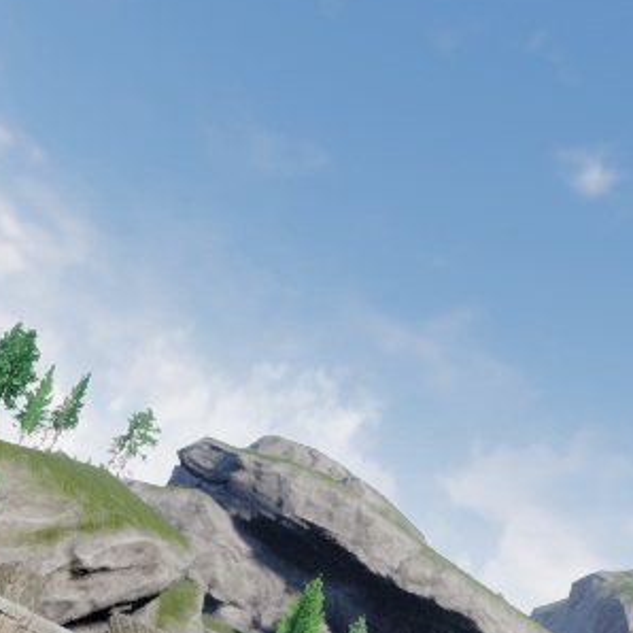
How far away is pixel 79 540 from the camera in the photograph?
4443 centimetres

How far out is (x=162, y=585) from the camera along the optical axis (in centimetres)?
5143

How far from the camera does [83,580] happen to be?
144 ft

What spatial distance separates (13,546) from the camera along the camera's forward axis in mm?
41307

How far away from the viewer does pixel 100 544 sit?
148 feet

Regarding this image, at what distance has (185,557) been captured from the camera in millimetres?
54355

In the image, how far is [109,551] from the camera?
149ft

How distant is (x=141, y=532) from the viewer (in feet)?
165

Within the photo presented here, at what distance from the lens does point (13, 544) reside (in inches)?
1634
